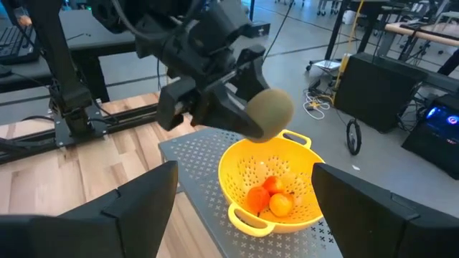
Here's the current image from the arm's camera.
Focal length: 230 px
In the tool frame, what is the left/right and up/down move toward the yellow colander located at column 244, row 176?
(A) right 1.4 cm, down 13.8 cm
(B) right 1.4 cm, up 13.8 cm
(A) right 1.4 cm, down 13.8 cm
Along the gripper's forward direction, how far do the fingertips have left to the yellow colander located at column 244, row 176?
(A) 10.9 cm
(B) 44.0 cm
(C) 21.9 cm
(C) 21.9 cm
